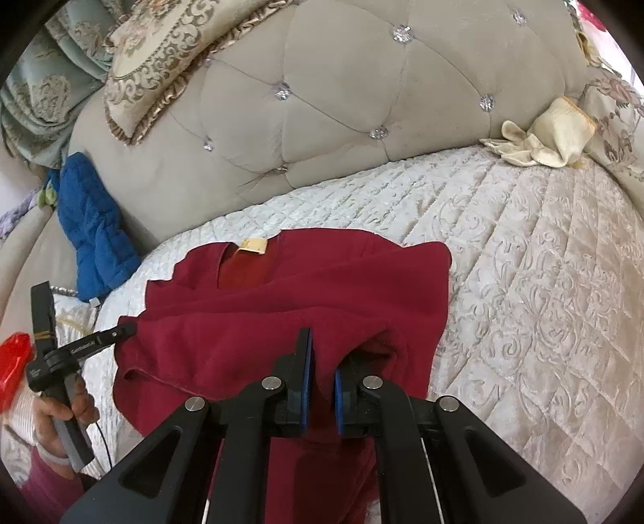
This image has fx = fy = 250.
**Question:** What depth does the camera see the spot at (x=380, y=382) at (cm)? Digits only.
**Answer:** 7.7

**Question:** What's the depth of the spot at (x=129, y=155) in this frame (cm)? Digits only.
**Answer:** 37.6

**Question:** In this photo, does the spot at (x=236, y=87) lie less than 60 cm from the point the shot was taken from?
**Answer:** Yes.

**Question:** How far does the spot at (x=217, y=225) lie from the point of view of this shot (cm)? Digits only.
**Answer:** 40.6

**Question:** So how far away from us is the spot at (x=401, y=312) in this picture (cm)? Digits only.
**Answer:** 13.7

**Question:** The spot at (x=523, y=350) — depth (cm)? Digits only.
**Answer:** 10.9

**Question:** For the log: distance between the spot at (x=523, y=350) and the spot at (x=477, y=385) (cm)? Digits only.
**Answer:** 3.8

